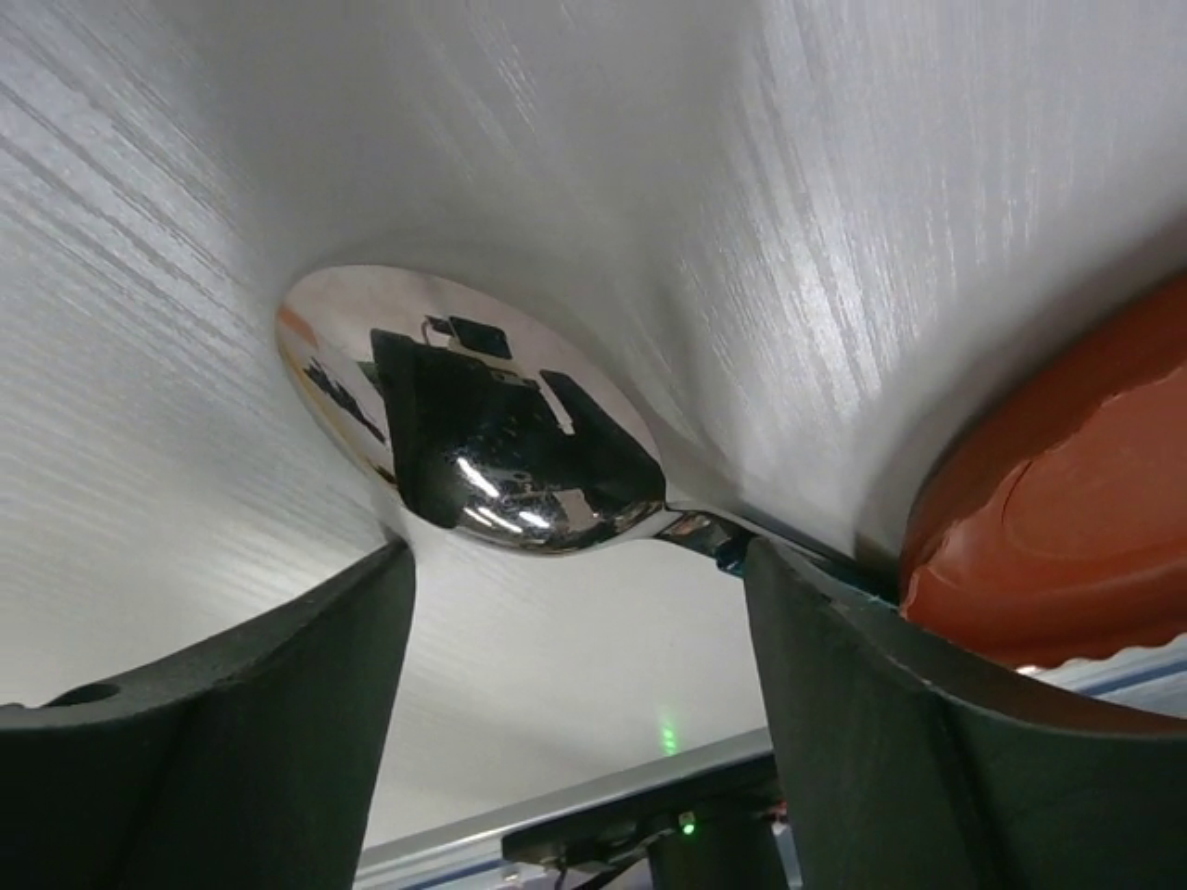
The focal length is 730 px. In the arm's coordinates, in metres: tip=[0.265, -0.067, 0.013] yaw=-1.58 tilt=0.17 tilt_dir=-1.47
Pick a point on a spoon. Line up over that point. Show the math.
Spoon: pixel (475, 412)
Where the gripper would land: (572, 533)
Error right in the image ~ -0.014 m
Error up in the image ~ 0.049 m
Image right, in the arm's axes = (cos(yaw), sin(yaw)) = (cos(-1.58), sin(-1.58)) = (-0.009, -1.000)
Image up, in the arm's axes = (-sin(yaw), cos(yaw)) = (1.000, -0.009)
Move = error right * image right + error up * image up = -0.014 * (-0.009, -1.000) + 0.049 * (1.000, -0.009) = (0.049, 0.014) m
Goal = tip + move = (0.265, -0.067) + (0.049, 0.014) = (0.314, -0.053) m
Distance to move = sqrt(0.049**2 + 0.014**2) = 0.051 m
Lined up before the move (within 0.02 m)? 0.051 >= 0.02, so no
